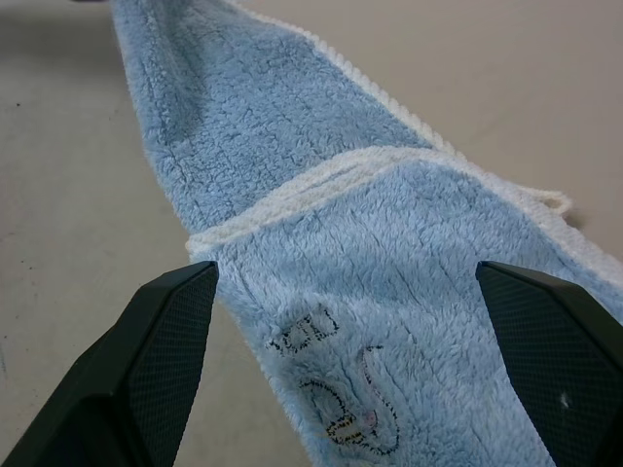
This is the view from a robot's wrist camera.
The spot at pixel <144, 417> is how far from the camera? about 0.060 metres
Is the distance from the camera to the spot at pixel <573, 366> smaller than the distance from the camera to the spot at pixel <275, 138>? yes
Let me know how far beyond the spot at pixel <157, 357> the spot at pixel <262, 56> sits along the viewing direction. about 0.126 metres
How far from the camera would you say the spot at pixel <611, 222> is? about 0.146 metres
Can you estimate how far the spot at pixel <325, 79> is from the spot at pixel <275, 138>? about 0.043 metres
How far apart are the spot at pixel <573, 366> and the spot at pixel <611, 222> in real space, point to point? about 0.112 metres
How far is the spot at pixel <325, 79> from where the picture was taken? about 0.184 metres
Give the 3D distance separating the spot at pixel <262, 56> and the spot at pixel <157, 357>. about 0.167 metres
